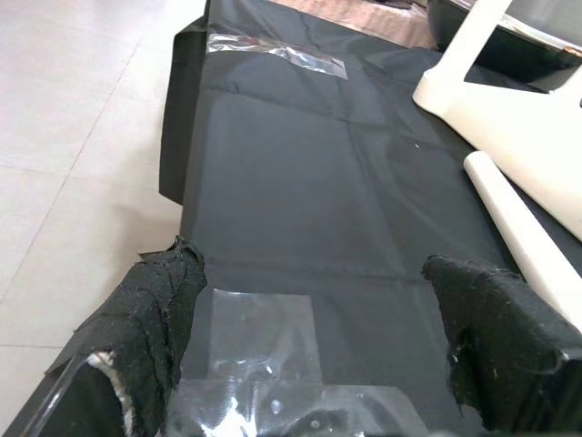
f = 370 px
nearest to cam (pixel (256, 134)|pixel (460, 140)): Pixel (256, 134).
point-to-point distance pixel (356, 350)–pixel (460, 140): 35 centimetres.
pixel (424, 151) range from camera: 39 centimetres.
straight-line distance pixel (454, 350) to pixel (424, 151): 34 centimetres.
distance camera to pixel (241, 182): 26 centimetres.
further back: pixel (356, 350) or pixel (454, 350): Pixel (356, 350).
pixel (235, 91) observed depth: 34 centimetres.
